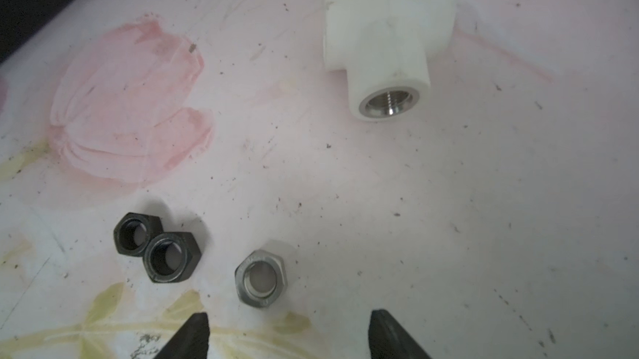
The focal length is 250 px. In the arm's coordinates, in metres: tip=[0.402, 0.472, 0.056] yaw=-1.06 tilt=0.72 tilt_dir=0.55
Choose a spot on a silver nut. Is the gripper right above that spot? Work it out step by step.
Silver nut: pixel (261, 279)
Going straight down, the gripper lands at: (290, 308)
Gap right in the image ≈ -0.015 m
Gap up in the image ≈ 0.013 m
Image right, in the arm's axes = (cos(yaw), sin(yaw)) = (cos(-1.06), sin(-1.06)) = (0.489, -0.872)
Image up, in the arm's axes = (-sin(yaw), cos(yaw)) = (0.872, 0.489)
Move = gap right × image right + gap up × image up = -0.015 × (0.489, -0.872) + 0.013 × (0.872, 0.489) = (0.004, 0.019) m
Target = tip + move = (0.402, 0.472) + (0.004, 0.019) = (0.406, 0.491) m
Distance to move = √(0.004² + 0.019²) = 0.019 m
Lined up (within 0.02 m)? 0.019 < 0.02, so yes
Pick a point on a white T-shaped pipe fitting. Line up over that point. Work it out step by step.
White T-shaped pipe fitting: pixel (387, 45)
Going straight down, the gripper lands at: (290, 308)
Gap right in the image ≈ 0.049 m
Gap up in the image ≈ 0.118 m
Image right, in the arm's axes = (cos(yaw), sin(yaw)) = (cos(-1.06), sin(-1.06)) = (0.489, -0.872)
Image up, in the arm's axes = (-sin(yaw), cos(yaw)) = (0.872, 0.489)
Move = gap right × image right + gap up × image up = 0.049 × (0.489, -0.872) + 0.118 × (0.872, 0.489) = (0.127, 0.015) m
Target = tip + move = (0.402, 0.472) + (0.127, 0.015) = (0.529, 0.487) m
Distance to move = √(0.127² + 0.015²) = 0.128 m
Lined up to begin with (within 0.02 m)? 0.128 ≥ 0.02, so no
